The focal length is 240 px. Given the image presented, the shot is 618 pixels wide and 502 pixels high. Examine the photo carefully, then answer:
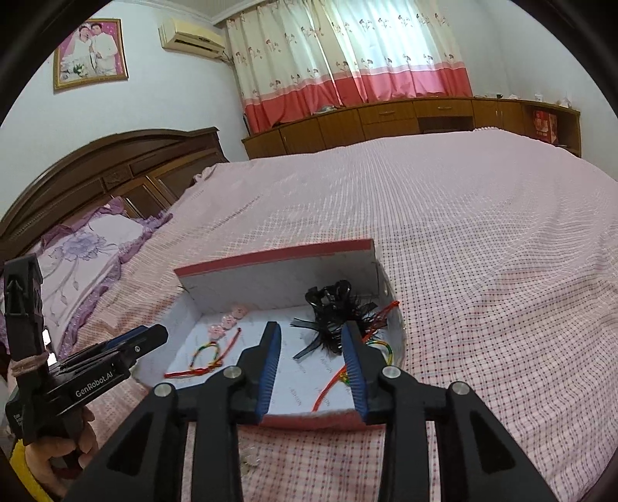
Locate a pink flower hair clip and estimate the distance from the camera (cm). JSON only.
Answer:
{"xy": [228, 321], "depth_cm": 29.4}

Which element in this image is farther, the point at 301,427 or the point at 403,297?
the point at 403,297

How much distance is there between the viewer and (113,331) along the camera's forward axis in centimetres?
34.6

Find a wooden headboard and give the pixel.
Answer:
(115, 170)

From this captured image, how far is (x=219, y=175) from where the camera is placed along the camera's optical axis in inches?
41.45

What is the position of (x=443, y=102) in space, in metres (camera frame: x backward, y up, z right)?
(-1.445, 1.441, 1.148)

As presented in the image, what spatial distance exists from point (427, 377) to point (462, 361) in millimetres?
36

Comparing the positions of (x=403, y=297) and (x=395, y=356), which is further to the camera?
(x=403, y=297)

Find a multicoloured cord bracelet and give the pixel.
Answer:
(204, 356)

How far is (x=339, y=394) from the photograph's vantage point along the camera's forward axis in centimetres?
18.5

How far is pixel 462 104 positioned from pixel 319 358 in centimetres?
233.1

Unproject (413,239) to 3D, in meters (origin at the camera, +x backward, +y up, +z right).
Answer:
(-0.327, 0.042, 0.152)

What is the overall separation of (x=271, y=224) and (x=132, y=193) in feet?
2.80

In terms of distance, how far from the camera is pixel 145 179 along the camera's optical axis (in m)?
0.92

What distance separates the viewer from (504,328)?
0.17 m

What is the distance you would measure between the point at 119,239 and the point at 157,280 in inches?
13.81

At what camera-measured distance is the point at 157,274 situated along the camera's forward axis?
1.611 ft

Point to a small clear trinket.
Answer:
(250,460)

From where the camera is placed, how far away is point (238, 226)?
1.914 feet

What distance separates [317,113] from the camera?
1833mm

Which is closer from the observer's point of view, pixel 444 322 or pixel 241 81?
pixel 444 322
